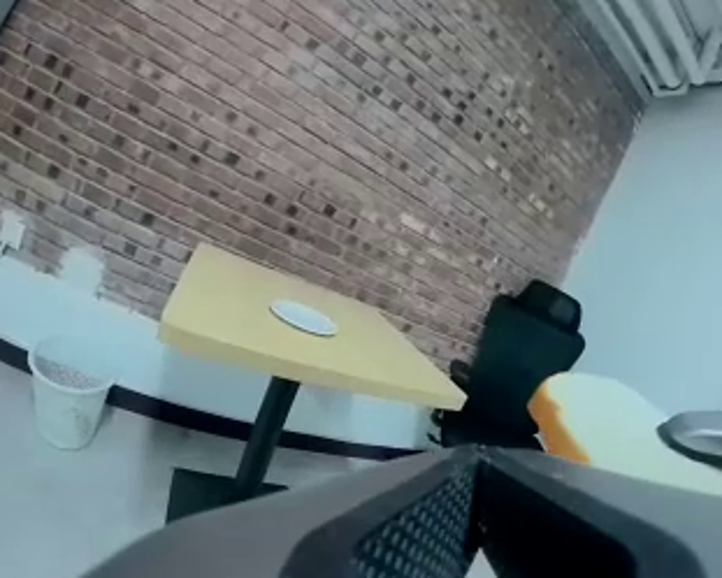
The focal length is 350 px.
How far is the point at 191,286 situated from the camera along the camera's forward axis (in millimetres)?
719

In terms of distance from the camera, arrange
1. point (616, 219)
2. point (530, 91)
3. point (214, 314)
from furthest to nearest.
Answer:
point (616, 219) → point (530, 91) → point (214, 314)

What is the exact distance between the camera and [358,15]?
1.154 metres

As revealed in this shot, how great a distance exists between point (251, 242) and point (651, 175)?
2121 mm

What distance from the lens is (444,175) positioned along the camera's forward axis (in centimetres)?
144.4

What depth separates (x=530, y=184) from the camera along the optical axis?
1574mm

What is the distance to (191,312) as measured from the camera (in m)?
0.616

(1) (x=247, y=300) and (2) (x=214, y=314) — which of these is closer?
(2) (x=214, y=314)

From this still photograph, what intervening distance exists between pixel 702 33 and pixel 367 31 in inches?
82.81

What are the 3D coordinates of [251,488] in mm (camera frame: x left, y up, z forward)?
(347, -579, 1003)

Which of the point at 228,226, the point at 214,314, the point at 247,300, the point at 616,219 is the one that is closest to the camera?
the point at 214,314

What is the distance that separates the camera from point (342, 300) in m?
1.218

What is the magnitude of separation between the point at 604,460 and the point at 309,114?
1356mm

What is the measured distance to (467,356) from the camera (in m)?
1.784

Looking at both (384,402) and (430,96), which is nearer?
(430,96)

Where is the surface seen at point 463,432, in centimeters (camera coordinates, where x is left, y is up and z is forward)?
(-40.8, -62.7, 140.4)

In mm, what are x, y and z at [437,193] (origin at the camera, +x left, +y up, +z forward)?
(-318, 416, 1462)

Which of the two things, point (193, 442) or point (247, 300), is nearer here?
point (247, 300)

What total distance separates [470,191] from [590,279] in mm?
910

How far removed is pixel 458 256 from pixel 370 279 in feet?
1.427

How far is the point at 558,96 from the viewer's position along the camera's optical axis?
1461mm

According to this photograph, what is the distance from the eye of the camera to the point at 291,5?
1.093 meters

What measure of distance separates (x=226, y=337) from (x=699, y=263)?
1.904 metres
